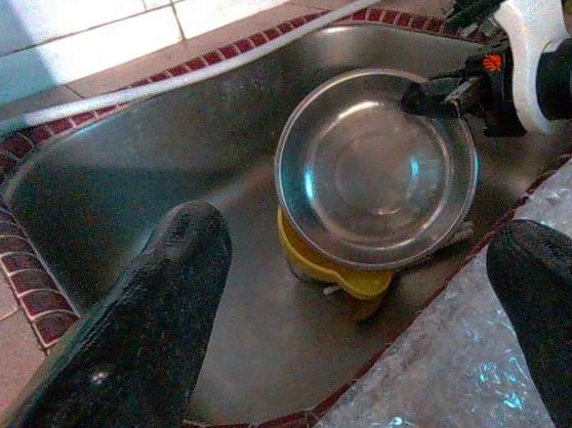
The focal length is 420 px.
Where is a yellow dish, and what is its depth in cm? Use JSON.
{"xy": [365, 285], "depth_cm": 35.1}
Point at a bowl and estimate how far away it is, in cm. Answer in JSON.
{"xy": [376, 179], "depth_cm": 36.2}
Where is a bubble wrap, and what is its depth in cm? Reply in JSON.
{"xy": [449, 394], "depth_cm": 12.6}
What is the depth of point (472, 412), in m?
0.122
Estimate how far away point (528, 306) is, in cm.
8.4
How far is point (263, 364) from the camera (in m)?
0.341
